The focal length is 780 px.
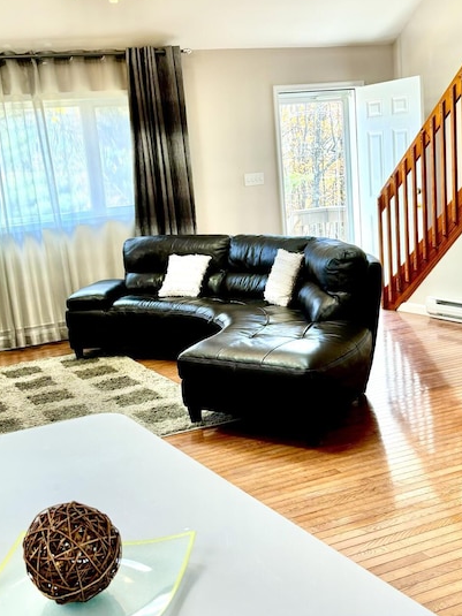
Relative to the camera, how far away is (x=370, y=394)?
15.2 feet

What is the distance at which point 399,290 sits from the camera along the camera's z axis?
680 centimetres

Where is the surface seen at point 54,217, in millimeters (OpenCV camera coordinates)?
(-1517, -785, 6652)

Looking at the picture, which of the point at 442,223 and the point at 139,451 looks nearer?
the point at 139,451

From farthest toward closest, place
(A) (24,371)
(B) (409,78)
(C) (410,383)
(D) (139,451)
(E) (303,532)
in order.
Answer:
(B) (409,78) → (A) (24,371) → (C) (410,383) → (D) (139,451) → (E) (303,532)

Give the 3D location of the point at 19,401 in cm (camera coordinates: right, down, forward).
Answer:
(-136, 60, 502)

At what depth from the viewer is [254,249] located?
5.85 meters

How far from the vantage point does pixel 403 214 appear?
22.0ft

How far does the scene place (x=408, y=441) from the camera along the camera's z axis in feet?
12.6

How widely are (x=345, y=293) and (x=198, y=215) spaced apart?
120 inches

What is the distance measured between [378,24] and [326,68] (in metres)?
0.64

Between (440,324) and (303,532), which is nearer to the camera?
(303,532)

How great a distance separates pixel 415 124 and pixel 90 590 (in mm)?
6326

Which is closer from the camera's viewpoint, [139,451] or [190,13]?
[139,451]

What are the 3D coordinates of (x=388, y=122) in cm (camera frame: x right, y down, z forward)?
(147, -173, 717)

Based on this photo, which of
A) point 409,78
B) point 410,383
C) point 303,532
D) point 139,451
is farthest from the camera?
point 409,78

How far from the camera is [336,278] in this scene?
4633 mm

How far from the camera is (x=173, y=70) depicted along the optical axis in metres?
6.82

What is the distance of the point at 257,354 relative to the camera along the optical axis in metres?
4.03

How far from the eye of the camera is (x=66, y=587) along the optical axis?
1.13 meters

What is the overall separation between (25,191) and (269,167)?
2403 mm

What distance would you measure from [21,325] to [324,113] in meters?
3.75

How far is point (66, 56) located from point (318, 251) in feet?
9.85
